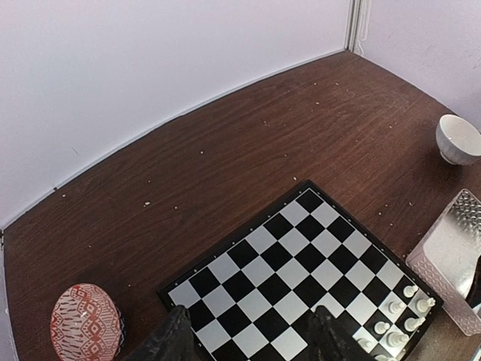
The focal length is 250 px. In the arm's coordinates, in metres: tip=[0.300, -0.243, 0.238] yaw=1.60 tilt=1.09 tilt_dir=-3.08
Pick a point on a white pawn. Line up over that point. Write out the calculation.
White pawn: at (409, 291)
Where the gripper would land: (261, 344)
Offset right in the image ≈ 0.199 m
Offset up in the image ≈ 0.045 m
Image right, in the arm's axes = (cos(yaw), sin(yaw)) = (cos(1.60), sin(1.60)) = (-0.029, 1.000)
Image up, in the arm's axes = (-sin(yaw), cos(yaw)) = (-1.000, -0.029)
Move = offset right * image right + offset up * image up = 0.199 * (-0.029, 1.000) + 0.045 * (-1.000, -0.029) = (-0.051, 0.198) m
Goal = tip + move = (0.300, -0.243) + (-0.051, 0.198) = (0.249, -0.045) m
Distance to move = sqrt((-0.051)^2 + 0.198^2) = 0.204 m
Lined up already (within 0.02 m)? 0.204 >= 0.02, so no
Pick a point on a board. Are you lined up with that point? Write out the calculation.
Board: at (303, 256)
Where the gripper would land: (261, 344)
Offset right in the image ≈ 0.056 m
Offset up in the image ≈ 0.112 m
Image right, in the arm's axes = (cos(yaw), sin(yaw)) = (cos(1.60), sin(1.60)) = (-0.029, 1.000)
Image up, in the arm's axes = (-sin(yaw), cos(yaw)) = (-1.000, -0.029)
Move = offset right * image right + offset up * image up = 0.056 * (-0.029, 1.000) + 0.112 * (-1.000, -0.029) = (-0.114, 0.053) m
Goal = tip + move = (0.300, -0.243) + (-0.114, 0.053) = (0.186, -0.190) m
Distance to move = sqrt((-0.114)^2 + 0.053^2) = 0.126 m
Lined up (within 0.02 m)? 0.126 >= 0.02, so no
